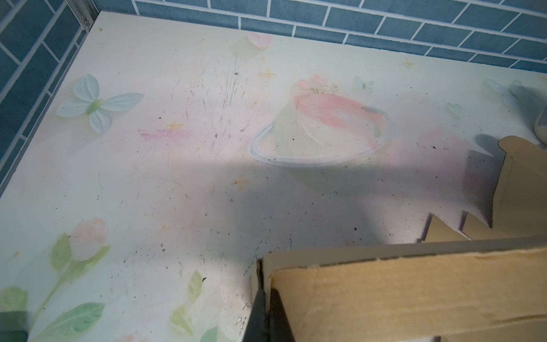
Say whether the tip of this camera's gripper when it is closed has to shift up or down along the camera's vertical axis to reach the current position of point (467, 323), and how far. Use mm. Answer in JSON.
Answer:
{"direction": "down", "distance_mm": 18}

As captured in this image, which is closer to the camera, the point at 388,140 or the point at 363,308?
the point at 363,308

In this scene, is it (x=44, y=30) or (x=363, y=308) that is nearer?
(x=363, y=308)

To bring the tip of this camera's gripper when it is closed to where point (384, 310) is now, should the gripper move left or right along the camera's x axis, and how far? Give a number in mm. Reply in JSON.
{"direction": "right", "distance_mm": 64}

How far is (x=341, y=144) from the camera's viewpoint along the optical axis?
32.9 centimetres

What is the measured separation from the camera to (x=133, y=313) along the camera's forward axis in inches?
8.24

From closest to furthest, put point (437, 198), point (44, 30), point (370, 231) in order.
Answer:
point (370, 231) < point (437, 198) < point (44, 30)

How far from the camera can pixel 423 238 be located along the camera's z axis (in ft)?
0.92

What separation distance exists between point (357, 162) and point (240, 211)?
0.677 feet

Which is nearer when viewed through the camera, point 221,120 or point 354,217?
point 354,217

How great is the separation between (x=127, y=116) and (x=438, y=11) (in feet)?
2.12

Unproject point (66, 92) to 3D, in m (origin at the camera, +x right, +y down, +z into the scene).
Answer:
(-0.317, -0.141, 0.305)

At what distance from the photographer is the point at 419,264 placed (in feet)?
0.36

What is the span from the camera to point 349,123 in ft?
1.15

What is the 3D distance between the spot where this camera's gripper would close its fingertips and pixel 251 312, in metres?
0.02

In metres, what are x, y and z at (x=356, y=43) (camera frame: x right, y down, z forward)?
(0.222, -0.328, 0.471)

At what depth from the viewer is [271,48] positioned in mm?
402

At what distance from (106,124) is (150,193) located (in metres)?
0.14

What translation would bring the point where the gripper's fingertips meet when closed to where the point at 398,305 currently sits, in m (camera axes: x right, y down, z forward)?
(0.072, 0.008, 0.008)

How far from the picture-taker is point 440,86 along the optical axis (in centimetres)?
42.2

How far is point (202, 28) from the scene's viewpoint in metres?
0.40

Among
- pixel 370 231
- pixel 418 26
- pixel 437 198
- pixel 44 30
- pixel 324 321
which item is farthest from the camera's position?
pixel 418 26

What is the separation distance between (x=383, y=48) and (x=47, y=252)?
28.35 inches

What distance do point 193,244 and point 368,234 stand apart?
0.24m

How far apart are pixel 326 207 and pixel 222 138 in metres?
0.19

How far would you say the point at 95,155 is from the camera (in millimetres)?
272

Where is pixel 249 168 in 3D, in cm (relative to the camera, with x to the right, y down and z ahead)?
(-2.6, -2.5, 29.1)
